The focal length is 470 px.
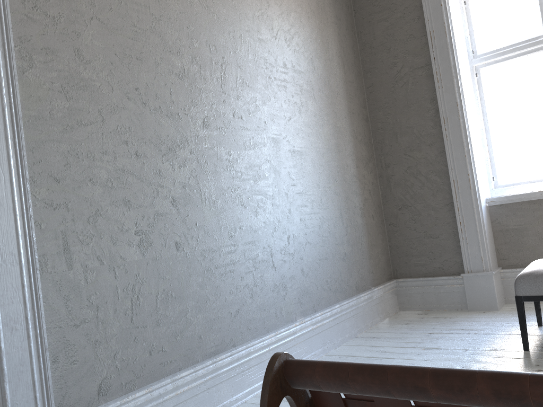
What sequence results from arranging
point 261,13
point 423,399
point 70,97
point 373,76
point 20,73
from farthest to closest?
point 373,76 > point 261,13 > point 70,97 > point 20,73 > point 423,399

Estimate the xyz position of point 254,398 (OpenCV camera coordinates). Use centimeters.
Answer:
(-20, 105, 253)

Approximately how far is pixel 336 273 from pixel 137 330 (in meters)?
1.76

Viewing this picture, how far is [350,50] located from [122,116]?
105 inches

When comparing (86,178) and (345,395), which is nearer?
(345,395)

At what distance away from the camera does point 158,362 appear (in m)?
2.13

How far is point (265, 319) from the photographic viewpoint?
2.77 metres

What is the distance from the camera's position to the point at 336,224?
3.62 metres

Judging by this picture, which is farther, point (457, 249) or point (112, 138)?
point (457, 249)

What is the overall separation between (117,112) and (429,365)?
214 cm

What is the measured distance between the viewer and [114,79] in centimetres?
216

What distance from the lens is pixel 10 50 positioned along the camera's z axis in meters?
1.76

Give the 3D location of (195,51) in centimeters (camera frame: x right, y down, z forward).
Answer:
(-54, -85, 262)

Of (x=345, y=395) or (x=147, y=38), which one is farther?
(x=147, y=38)

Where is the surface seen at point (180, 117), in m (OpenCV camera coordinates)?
(-0.58, -0.45, 2.46)

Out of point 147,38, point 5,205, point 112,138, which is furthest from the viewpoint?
point 147,38

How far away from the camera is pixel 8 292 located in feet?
5.39

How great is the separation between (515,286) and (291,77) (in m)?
2.02

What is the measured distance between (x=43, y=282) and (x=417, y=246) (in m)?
3.15

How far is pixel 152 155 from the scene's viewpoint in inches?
89.5

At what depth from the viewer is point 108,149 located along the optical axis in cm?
208

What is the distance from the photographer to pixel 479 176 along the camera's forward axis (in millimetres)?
3898

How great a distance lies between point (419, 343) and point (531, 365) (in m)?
0.81
